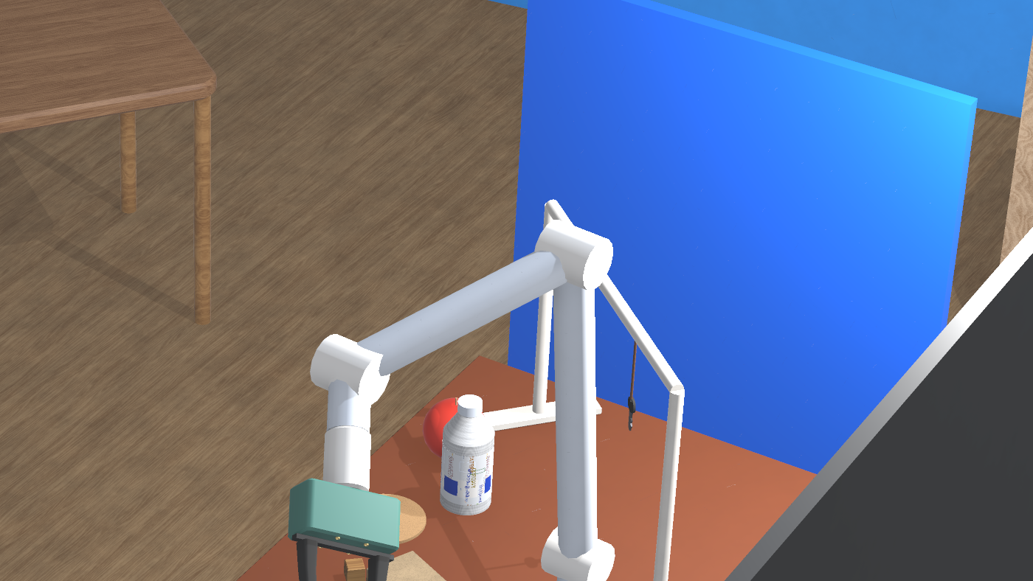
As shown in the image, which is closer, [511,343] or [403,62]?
[511,343]

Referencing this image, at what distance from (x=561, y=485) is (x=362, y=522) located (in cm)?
35.9

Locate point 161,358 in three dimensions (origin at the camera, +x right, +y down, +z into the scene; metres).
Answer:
(-0.582, 0.112, 5.669)

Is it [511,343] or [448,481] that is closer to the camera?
[448,481]

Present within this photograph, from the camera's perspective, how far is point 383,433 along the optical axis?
551.8 cm

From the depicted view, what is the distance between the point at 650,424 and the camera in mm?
4406

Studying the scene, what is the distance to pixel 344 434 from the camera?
11.659 feet

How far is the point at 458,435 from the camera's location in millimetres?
4170

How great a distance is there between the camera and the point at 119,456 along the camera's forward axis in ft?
17.823

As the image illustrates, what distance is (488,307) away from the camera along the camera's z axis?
11.828 ft

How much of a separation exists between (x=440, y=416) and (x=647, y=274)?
1.185 ft

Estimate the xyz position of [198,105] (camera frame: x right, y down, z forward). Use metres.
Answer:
(-0.509, -0.297, 5.537)

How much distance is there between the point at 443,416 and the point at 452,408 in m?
0.016

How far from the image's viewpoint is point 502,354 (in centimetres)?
572.9

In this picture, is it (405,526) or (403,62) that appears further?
(403,62)

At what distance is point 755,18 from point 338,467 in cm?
319.5

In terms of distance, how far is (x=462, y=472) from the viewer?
13.741ft

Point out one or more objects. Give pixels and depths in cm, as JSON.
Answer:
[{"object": "bottle", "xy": [467, 459], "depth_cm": 417.7}]
